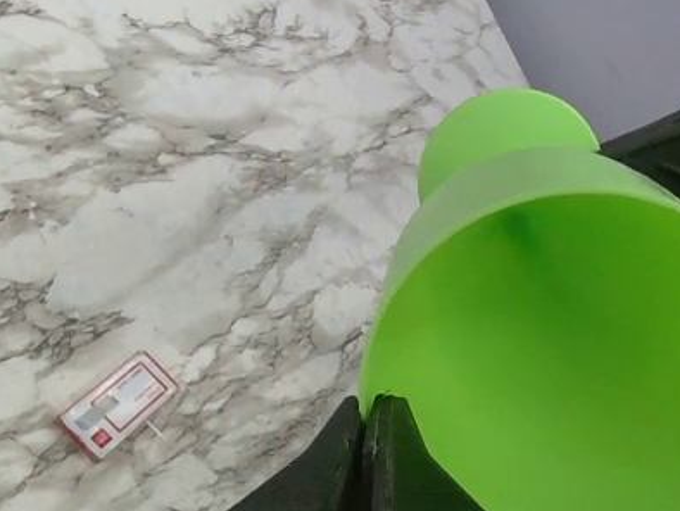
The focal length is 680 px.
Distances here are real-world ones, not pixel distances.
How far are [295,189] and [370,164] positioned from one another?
89mm

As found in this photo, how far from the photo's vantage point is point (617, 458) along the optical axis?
0.160 m

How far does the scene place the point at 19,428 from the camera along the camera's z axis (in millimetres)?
425

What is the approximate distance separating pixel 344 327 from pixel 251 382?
0.097m

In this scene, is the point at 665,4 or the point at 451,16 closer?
the point at 665,4

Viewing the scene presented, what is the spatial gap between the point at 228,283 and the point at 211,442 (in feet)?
0.405

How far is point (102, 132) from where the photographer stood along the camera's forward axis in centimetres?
53.7

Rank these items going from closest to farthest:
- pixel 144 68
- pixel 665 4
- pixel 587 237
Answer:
pixel 587 237
pixel 144 68
pixel 665 4

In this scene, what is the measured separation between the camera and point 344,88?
0.676 meters

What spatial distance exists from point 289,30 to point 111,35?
170 millimetres

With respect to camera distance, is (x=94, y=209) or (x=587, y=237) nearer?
(x=587, y=237)

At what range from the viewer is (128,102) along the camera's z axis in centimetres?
55.7

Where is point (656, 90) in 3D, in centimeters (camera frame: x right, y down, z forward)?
(35.9, -18.7, 75.6)

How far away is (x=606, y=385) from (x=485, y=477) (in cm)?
4.2

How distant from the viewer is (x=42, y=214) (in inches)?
19.23

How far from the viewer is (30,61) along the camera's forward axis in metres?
0.534

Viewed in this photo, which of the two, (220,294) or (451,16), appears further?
(451,16)

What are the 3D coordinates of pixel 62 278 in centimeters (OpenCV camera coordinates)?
(-18.7, 1.7, 47.6)

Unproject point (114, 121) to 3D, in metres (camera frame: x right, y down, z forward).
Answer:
(-0.170, -0.100, 0.545)

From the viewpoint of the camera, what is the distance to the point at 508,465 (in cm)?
16.9

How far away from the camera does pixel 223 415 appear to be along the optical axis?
1.595ft

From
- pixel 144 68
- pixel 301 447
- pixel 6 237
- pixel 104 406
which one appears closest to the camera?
pixel 104 406

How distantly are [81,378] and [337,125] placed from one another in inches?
12.98
